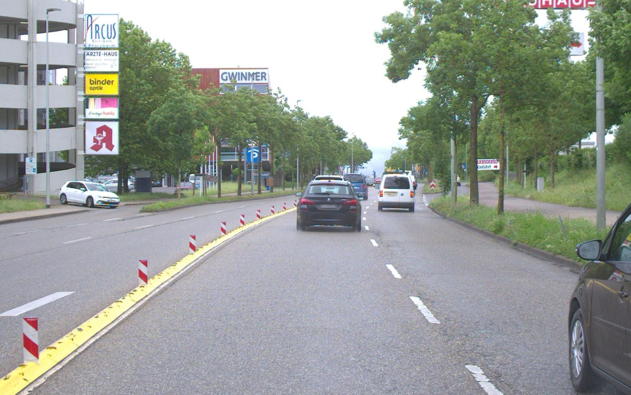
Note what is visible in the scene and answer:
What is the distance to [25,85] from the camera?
262 ft

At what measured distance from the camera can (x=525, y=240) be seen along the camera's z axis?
30.2m

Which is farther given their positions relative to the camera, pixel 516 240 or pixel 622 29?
pixel 516 240

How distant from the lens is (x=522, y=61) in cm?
3872

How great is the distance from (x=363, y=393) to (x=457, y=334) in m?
3.51

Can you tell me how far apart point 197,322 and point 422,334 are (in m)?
2.50

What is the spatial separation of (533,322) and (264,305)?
3.34 m

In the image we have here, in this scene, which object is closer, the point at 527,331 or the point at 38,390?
the point at 38,390

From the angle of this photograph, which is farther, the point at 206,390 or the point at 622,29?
the point at 622,29

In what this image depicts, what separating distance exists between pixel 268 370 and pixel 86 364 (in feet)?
4.80

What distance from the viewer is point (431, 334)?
12576mm

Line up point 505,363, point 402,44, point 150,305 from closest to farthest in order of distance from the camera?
point 505,363, point 150,305, point 402,44

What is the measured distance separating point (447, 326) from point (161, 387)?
4781 millimetres

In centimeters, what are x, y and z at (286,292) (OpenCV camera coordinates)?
(-39, 128, 1693)

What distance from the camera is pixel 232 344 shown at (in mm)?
11498

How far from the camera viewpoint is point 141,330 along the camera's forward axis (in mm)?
12413

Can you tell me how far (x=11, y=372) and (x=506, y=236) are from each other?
80.6 feet

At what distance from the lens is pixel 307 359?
10654mm

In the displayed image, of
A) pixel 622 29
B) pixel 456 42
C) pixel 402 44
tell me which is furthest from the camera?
pixel 402 44

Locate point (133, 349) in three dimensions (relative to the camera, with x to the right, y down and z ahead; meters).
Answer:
(-1.61, 1.34, 11.05)

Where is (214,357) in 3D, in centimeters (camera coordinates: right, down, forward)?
(-86, 135, 1064)

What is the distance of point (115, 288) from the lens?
16.8 m

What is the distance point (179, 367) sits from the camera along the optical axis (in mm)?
9961
